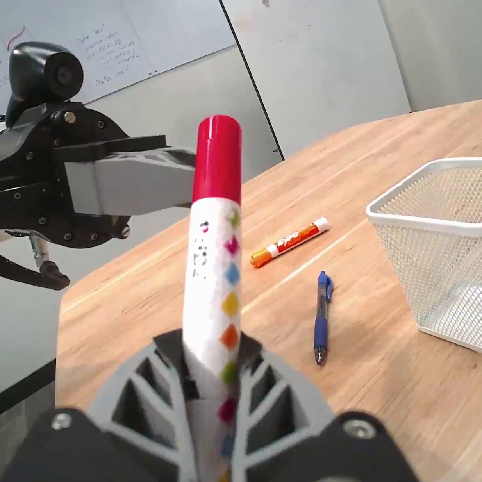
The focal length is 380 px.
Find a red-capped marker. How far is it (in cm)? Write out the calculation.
Pixel: (214, 254)
Edge pixels: (181, 335), (241, 335)
Apparent size = 241 − 181 = 60 px
Actual size ≈ 1.8 cm
Depth = focal length × actual size / apparent size = 380 × 1.8 / 60 = 11.4 cm
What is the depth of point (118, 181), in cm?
16.8
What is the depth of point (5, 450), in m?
1.61
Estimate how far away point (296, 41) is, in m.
2.12
